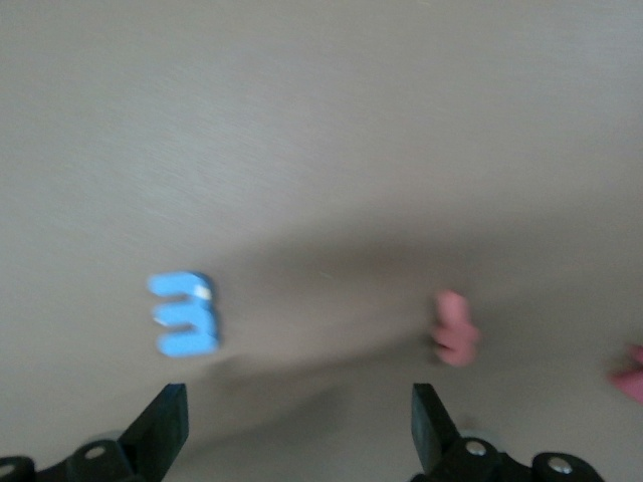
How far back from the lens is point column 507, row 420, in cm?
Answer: Estimated at 19.0 cm.
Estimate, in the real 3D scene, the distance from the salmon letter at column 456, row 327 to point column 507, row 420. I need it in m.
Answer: It's about 0.057 m.
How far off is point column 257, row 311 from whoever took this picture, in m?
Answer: The depth is 0.181 m.
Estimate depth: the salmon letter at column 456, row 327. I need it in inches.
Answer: Its depth is about 7.1 in.
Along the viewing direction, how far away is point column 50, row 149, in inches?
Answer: 6.7 in, roughly.
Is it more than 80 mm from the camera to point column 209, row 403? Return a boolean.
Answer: True
